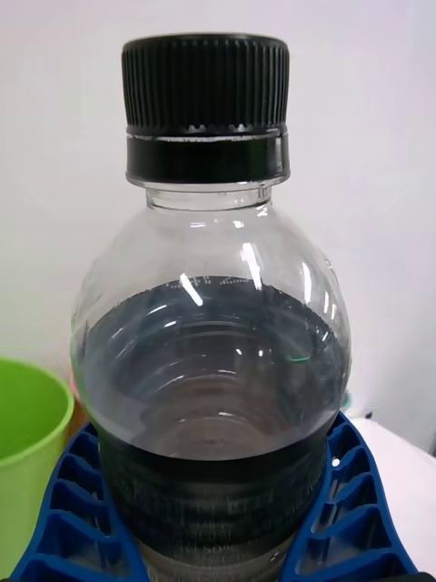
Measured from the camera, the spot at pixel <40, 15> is 29 cm away.
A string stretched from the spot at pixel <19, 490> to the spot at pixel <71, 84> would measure 33 cm.
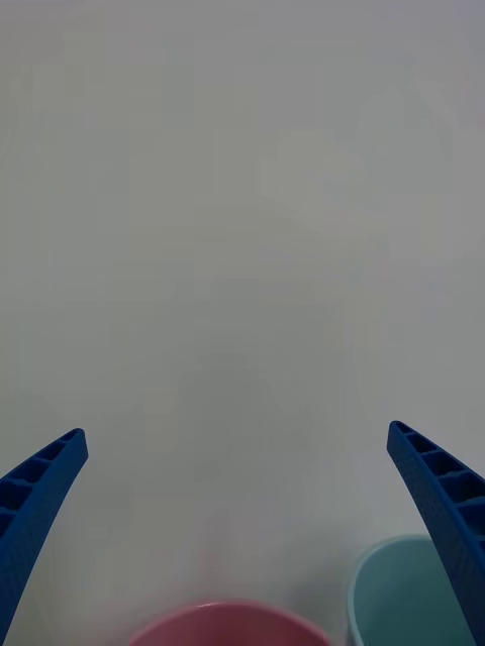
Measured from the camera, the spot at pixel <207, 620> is 24 cm away.
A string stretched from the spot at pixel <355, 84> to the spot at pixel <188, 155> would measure 17 cm.
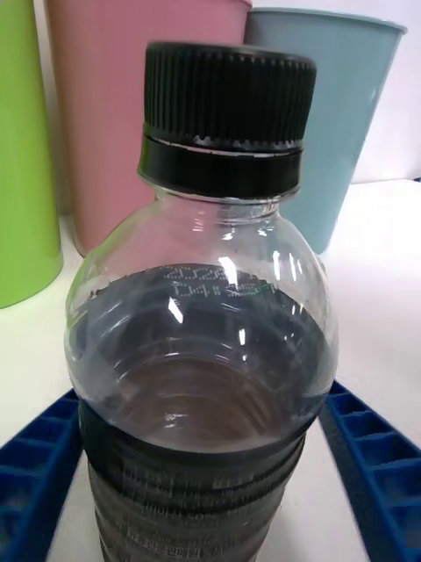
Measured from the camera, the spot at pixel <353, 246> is 43 cm away.
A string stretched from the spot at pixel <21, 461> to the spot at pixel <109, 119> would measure 23 cm.
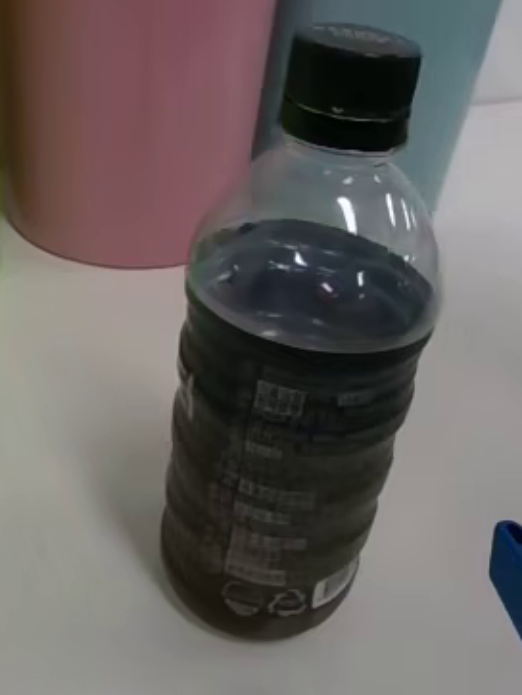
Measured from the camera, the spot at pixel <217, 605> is 24 cm away.
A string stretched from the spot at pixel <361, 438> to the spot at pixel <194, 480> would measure 5 cm.
